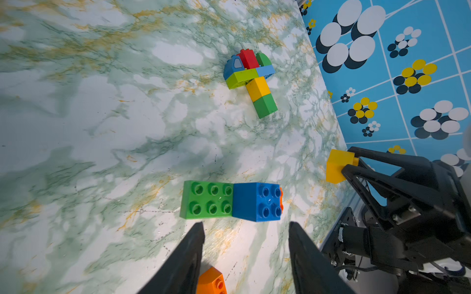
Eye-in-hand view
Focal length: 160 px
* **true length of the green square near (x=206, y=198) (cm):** 5.1
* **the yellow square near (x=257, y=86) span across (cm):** 4.3
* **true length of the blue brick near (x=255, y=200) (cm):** 4.7
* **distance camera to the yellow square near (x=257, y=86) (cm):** 34.1
